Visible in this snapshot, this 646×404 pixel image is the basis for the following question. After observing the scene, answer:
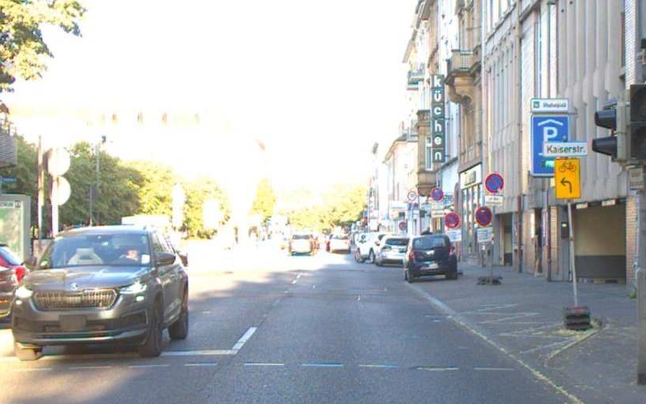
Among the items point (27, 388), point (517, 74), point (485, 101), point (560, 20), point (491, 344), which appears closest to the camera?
point (27, 388)

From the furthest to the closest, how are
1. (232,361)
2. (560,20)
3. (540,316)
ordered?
(560,20) → (540,316) → (232,361)

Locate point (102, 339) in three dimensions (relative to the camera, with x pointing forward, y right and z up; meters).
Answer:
(16.40, -2.82, -1.68)

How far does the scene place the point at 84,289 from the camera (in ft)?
53.2

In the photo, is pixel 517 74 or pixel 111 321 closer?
pixel 111 321

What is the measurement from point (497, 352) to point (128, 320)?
4.94 metres

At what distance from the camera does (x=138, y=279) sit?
1655 cm

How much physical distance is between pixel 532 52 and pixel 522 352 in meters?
26.1

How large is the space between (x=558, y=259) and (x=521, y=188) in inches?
323

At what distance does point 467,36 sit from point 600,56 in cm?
3205

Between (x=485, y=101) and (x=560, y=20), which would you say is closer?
(x=560, y=20)

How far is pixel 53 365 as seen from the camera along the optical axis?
15521mm

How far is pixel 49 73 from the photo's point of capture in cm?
2795

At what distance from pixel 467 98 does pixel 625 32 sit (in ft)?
108

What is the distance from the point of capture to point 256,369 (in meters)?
14.6

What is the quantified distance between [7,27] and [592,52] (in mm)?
14522

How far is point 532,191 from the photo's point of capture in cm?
4114

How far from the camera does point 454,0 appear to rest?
69.1 metres

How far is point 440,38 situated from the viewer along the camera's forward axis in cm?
7773

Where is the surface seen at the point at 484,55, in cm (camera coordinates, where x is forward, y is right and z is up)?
(5516, 702, 606)

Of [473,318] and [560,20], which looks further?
[560,20]

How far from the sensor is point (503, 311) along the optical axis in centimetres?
2545

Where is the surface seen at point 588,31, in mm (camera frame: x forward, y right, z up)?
(32408, 6797, 4171)
